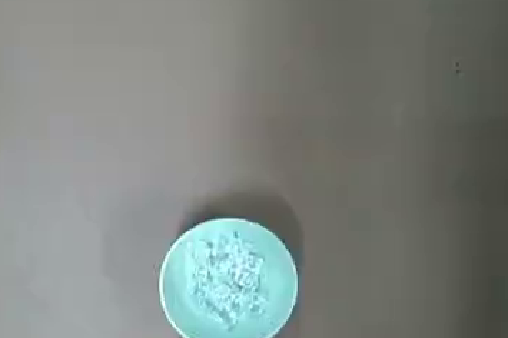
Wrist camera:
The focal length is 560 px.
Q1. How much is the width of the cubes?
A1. 77 millimetres

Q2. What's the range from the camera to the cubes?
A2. 576 millimetres

